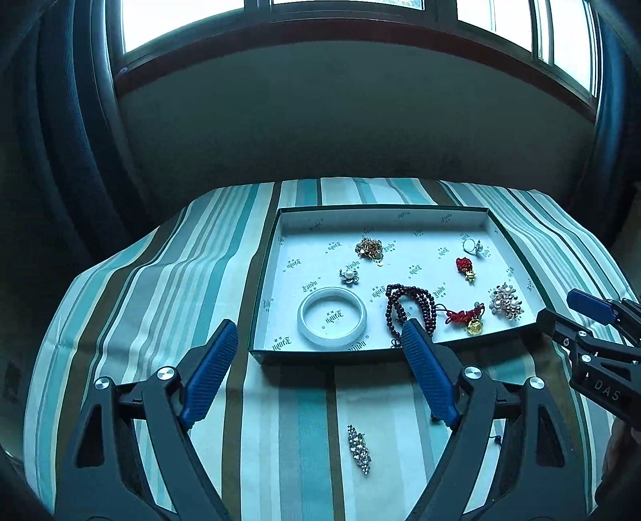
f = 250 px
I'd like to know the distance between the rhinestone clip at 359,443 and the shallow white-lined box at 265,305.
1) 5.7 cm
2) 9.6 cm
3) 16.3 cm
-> 3) 16.3 cm
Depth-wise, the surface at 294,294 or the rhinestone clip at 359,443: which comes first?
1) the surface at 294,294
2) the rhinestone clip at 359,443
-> 2) the rhinestone clip at 359,443
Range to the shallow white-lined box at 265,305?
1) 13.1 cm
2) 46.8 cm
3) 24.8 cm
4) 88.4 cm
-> 3) 24.8 cm
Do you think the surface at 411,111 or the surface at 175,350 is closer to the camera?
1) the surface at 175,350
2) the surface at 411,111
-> 1) the surface at 175,350
